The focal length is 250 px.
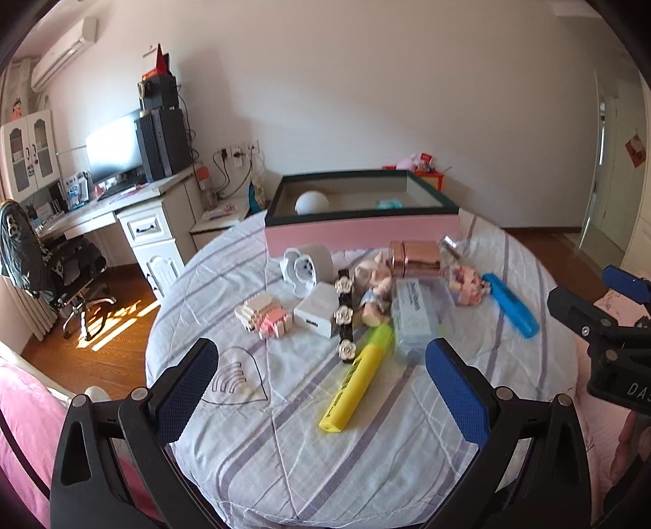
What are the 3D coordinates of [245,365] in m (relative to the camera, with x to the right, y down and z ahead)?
(-0.065, 0.086, 0.201)

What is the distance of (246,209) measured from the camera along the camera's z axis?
4.269ft

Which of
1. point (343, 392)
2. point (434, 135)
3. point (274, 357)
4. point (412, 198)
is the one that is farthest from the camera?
point (434, 135)

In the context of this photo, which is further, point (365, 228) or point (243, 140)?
point (243, 140)

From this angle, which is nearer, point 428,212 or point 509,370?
point 509,370

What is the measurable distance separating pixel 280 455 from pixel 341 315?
123 mm

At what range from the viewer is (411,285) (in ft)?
0.759

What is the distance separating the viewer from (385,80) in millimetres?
1136

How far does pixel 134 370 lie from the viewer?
0.942 metres

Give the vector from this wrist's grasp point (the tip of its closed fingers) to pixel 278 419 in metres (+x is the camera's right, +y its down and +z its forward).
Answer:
(-0.030, 0.077, 0.028)

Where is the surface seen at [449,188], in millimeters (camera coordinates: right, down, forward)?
(906, -552, 1524)

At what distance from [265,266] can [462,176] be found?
1701 mm

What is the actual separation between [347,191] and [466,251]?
29.6 centimetres

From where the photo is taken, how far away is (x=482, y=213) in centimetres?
163.8

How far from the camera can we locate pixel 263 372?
0.195 metres

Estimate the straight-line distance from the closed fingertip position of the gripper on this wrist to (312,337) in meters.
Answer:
0.099

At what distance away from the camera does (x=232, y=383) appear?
0.605 feet

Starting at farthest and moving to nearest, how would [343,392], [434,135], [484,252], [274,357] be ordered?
[434,135]
[484,252]
[274,357]
[343,392]

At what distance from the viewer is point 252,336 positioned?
0.230 metres

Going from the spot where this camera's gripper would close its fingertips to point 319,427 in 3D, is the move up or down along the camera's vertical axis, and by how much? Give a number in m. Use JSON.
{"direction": "down", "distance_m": 0.078}

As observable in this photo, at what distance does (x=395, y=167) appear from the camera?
142.9cm

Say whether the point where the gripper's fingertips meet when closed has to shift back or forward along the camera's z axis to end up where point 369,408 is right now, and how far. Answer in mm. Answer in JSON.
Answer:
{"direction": "forward", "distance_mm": 30}

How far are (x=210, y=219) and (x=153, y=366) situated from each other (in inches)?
45.96

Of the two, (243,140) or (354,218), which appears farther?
(243,140)

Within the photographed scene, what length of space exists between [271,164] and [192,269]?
1.225 metres

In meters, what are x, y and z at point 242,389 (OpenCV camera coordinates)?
(-0.063, 0.099, 0.180)

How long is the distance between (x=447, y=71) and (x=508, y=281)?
161.7 cm
